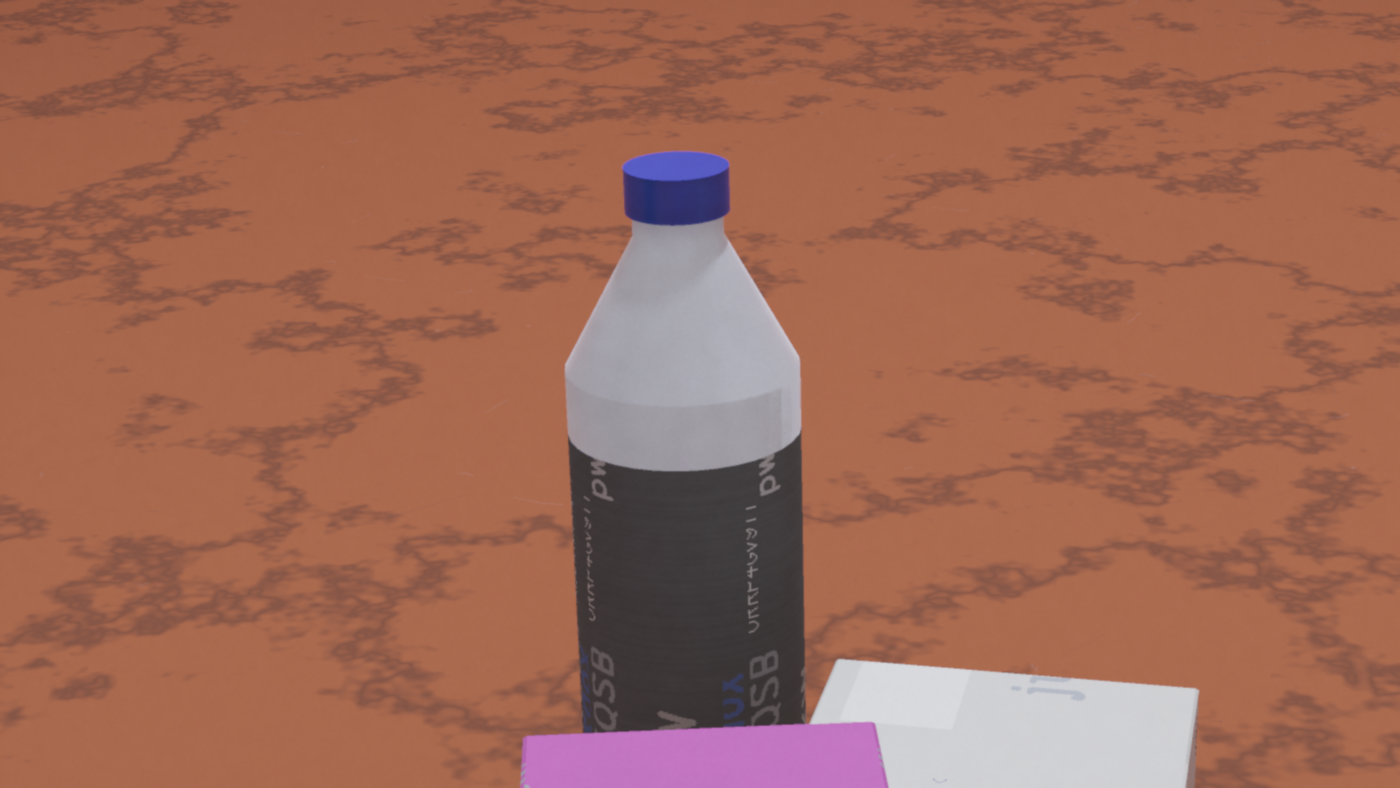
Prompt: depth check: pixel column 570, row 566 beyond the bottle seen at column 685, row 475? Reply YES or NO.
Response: YES

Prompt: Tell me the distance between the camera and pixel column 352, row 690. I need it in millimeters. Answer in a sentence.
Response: Measured from the camera, pixel column 352, row 690 is 865 millimetres away.

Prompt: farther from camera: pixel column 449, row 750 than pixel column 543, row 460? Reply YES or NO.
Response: NO

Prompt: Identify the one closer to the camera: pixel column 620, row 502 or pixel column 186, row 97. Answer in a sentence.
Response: In the comparison between pixel column 620, row 502 and pixel column 186, row 97, the closer to the camera is pixel column 620, row 502.

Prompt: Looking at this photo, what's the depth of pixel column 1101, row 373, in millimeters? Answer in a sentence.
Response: The distance between the camera and pixel column 1101, row 373 comes out to 1125 millimetres.

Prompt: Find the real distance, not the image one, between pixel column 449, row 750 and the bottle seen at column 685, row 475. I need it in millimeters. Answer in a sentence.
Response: The actual distance between pixel column 449, row 750 and the bottle seen at column 685, row 475 is close to 151 millimetres.

